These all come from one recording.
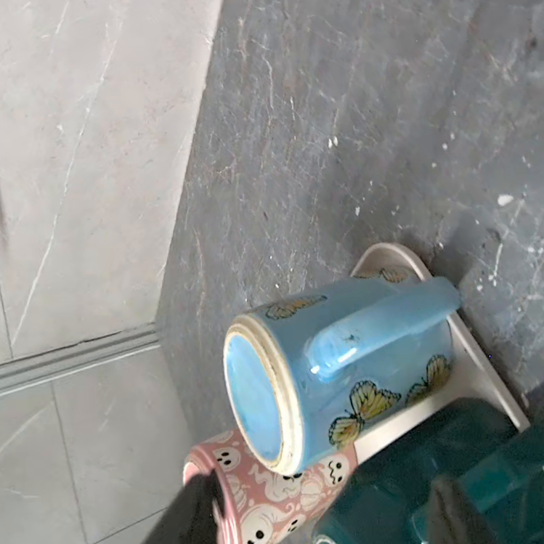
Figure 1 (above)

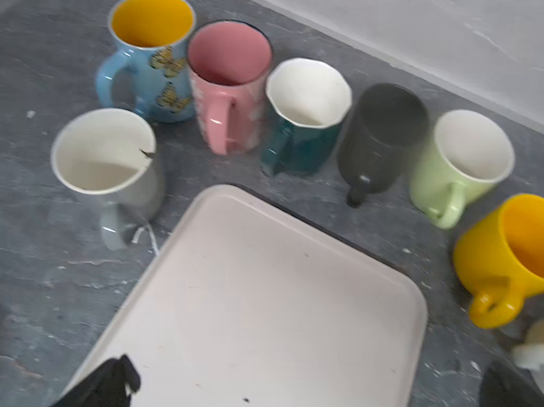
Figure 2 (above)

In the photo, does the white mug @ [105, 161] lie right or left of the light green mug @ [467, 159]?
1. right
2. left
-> 2.
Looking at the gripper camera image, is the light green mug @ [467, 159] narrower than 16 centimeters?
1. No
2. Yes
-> 2.
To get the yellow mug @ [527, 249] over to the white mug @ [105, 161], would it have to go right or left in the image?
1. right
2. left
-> 2.
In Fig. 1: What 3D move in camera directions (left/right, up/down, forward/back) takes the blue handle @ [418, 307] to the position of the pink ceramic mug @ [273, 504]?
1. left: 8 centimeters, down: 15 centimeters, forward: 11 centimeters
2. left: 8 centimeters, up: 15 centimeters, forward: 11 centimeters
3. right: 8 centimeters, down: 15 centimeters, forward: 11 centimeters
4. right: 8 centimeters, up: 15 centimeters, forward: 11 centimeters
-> 1.
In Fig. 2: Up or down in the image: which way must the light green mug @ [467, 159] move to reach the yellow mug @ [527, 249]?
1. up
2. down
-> 2.
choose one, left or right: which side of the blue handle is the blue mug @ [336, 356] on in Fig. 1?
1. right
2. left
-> 2.
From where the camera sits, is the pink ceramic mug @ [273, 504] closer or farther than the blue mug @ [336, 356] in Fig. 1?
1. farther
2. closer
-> 1.
